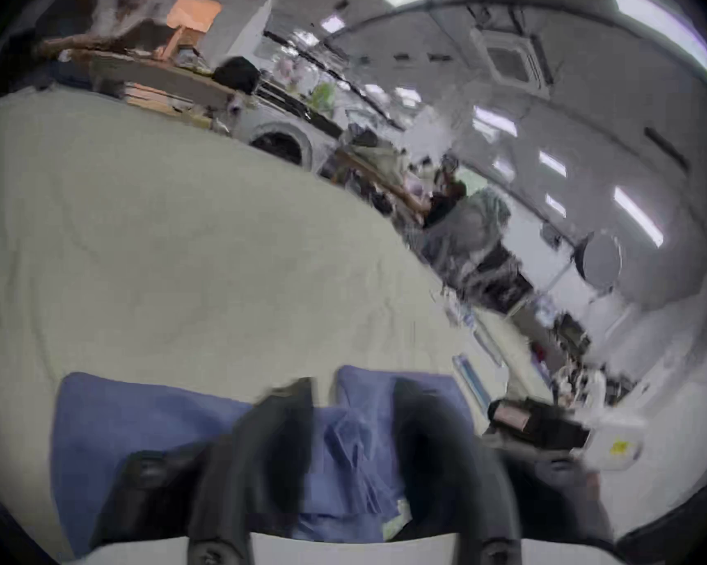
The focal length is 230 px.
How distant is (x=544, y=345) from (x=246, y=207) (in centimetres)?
360.0

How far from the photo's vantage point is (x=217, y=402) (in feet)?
0.488

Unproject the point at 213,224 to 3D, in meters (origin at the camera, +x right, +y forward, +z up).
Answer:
(-0.209, 0.303, 0.087)

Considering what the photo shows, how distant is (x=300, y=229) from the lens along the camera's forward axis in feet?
1.566

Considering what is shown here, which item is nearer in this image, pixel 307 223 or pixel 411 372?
pixel 411 372

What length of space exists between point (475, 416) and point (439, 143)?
7377 millimetres

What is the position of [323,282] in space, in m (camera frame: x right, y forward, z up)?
(-0.050, 0.388, 0.000)

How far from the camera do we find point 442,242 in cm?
149.8

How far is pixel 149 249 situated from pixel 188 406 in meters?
0.178

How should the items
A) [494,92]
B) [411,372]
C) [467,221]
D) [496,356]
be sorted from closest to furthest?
[411,372]
[496,356]
[467,221]
[494,92]

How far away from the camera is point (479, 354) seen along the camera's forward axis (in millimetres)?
627

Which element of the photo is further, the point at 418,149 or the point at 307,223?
the point at 418,149

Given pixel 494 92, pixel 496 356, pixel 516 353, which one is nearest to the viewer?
pixel 496 356

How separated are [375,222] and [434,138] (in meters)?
6.492

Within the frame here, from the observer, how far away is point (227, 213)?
0.346 m

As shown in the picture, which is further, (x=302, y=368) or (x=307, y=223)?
(x=307, y=223)

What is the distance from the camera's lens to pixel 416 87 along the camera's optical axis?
18.477ft

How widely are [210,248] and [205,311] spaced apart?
4.07 inches

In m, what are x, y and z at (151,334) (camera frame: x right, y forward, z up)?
(-0.170, 0.146, -0.045)

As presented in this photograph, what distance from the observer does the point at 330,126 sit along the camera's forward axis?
1156 millimetres

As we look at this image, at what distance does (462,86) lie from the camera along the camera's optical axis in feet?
15.227

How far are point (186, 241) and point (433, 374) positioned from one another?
0.440 metres

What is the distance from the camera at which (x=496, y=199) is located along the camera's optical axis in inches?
49.20
